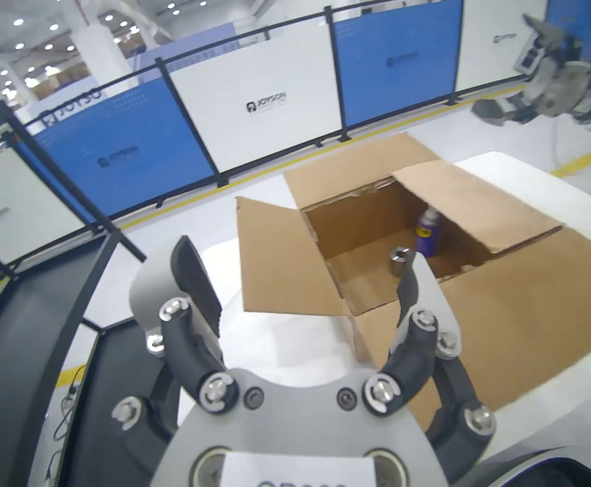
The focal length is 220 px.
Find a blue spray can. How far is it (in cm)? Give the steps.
Position in the image: (427, 227)
Edge pixels: (416, 230), (438, 233)
Size in pixels = √((438 − 416)² + (233 − 230)²) = 22 px
Real size ≈ 3.9 cm
Distance = focal length × real size ÷ size in pixels = 220 × 3.9 ÷ 22 = 39.0 cm
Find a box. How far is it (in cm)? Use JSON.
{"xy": [511, 273], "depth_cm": 22.8}
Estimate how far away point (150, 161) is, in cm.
205.5
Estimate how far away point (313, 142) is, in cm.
246.6
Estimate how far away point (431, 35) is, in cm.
204.0
